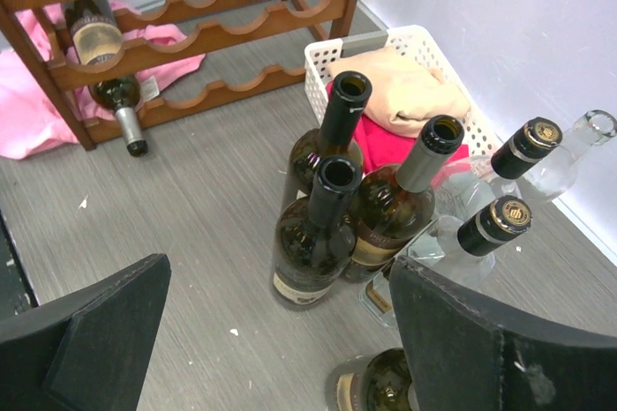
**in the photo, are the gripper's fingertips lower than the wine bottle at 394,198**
yes

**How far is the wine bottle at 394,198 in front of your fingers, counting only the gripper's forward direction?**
~14.7 cm

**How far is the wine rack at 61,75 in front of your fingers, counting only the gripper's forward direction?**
~33.7 cm

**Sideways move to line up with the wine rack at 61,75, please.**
left 26.1 cm

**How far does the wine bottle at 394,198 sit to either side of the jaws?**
right 10.1 cm

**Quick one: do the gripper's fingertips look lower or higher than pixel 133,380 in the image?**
higher

